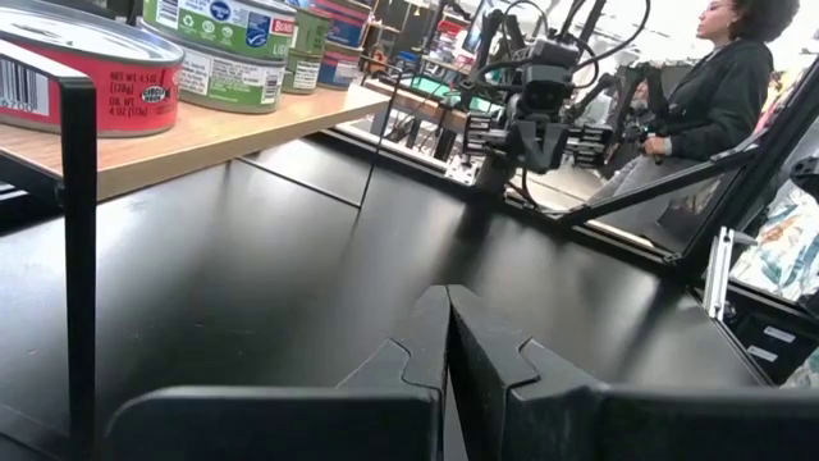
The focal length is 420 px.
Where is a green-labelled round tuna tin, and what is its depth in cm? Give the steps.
Pixel: (228, 82)
Edge pixels: (197, 104), (212, 49)
Span in pixels = sqrt((212 - 197)**2 + (104 - 49)**2) = 57 px
Real span ~ 3.3 cm
Distance from the camera = focal length * real span / span in pixels = 420 * 3.3 / 57 = 24.3 cm
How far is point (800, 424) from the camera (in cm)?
3.5
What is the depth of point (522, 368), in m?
0.064
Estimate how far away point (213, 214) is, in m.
0.428
